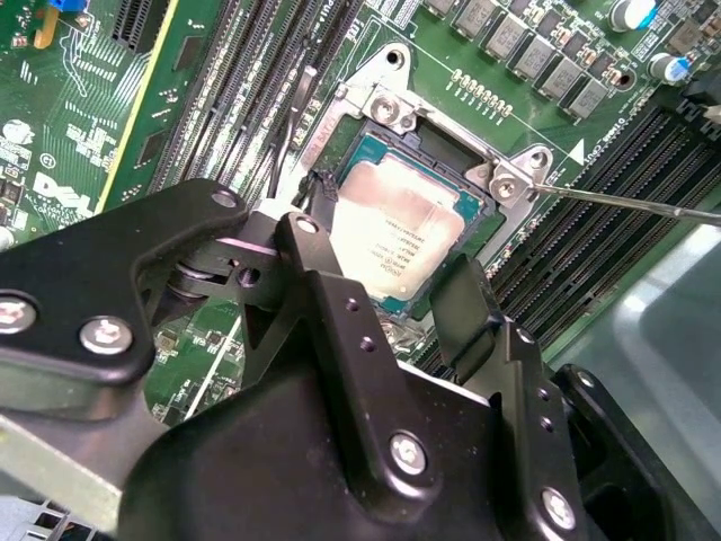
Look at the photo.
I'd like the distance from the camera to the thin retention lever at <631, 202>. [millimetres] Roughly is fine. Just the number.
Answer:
108
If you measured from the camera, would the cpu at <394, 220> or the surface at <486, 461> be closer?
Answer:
surface at <486, 461>
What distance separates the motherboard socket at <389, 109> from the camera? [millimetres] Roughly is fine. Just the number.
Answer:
136
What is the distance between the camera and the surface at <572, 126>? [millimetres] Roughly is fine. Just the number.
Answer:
140
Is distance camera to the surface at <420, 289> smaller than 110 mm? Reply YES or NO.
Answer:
NO
